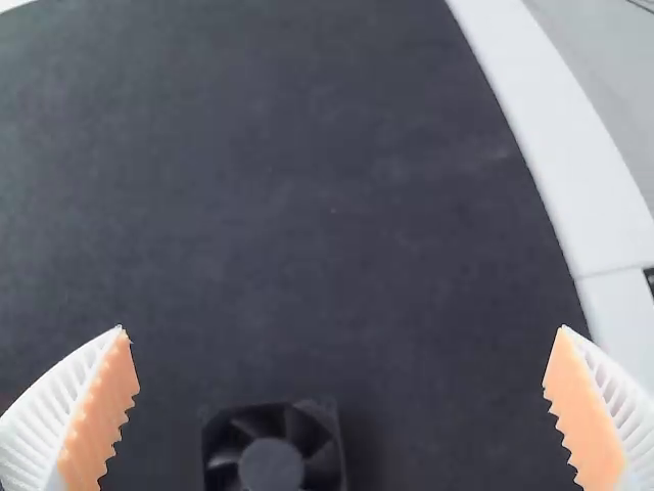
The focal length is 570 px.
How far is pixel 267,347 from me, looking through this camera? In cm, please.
40.8 centimeters
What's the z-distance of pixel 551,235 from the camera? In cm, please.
45.9 centimeters
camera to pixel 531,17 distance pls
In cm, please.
64.3 centimeters
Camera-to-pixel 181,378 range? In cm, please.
39.4 centimeters
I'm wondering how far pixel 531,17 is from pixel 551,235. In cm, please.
36.0 centimeters
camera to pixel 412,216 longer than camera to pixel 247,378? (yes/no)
yes
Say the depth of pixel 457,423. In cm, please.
37.5 centimeters
